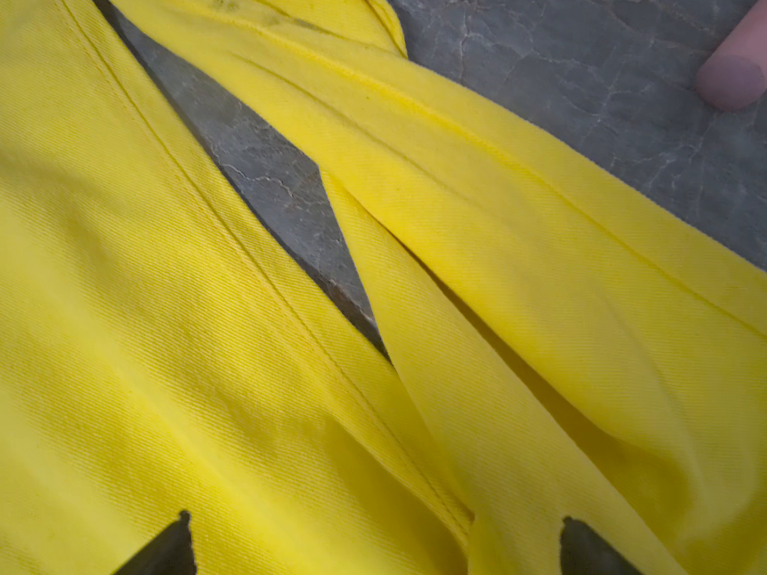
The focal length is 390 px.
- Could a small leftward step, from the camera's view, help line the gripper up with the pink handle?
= no
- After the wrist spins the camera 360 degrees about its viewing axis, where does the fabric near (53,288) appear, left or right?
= left
